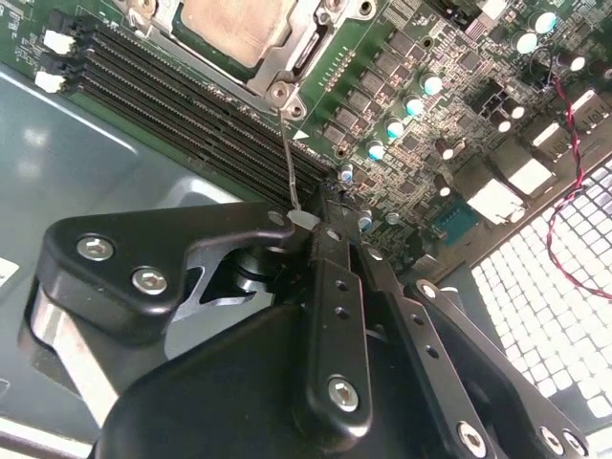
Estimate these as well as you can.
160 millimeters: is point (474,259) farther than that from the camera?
Yes

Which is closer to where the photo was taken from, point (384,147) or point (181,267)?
point (181,267)

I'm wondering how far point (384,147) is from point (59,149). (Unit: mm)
162

